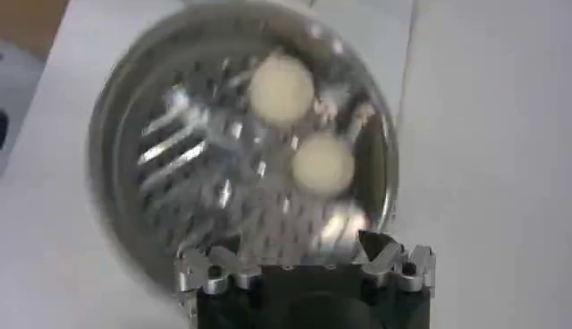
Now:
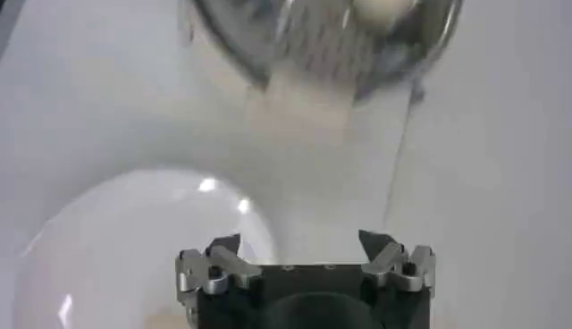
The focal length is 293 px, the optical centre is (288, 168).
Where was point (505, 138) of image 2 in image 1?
[495, 230]
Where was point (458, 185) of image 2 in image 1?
[446, 291]
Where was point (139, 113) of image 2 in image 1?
[104, 284]
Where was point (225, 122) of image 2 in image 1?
hidden
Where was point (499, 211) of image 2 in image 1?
[497, 310]
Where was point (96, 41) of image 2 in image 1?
[61, 224]
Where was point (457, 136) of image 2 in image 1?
[440, 239]
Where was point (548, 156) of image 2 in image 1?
[547, 241]
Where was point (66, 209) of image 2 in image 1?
out of view
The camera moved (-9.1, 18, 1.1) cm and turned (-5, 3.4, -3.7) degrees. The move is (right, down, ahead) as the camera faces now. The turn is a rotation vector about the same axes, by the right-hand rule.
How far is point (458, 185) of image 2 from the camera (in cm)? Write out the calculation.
Match in image 1: (446, 291)
Lens distortion: small
Without the rotation = (446, 291) rotated by (5, -3.4, 3.7) degrees = (413, 268)
Shift in y = 268 − 185 = 83 px
Pixels from centre = 268 − 168 = 100 px
Depth = (focal length × move down − pixels from centre × move ahead) / shift = (293 × 18 − 100 × 1.1) / 83 = (5274 − 110) / 83 = 5164 / 83 = 62.2 cm
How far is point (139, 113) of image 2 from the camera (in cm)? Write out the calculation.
Match in image 1: (104, 284)
Lens distortion: small
Without the rotation = (104, 284) rotated by (5, -3.4, 3.7) degrees = (78, 247)
Shift in y = 247 − 113 = 134 px
Pixels from centre = 247 − 168 = 79 px
Depth = (focal length × move down − pixels from centre × move ahead) / shift = (293 × 18 − 79 × 1.1) / 134 = (5274 − 86.9) / 134 = 5187.1 / 134 = 38.7 cm
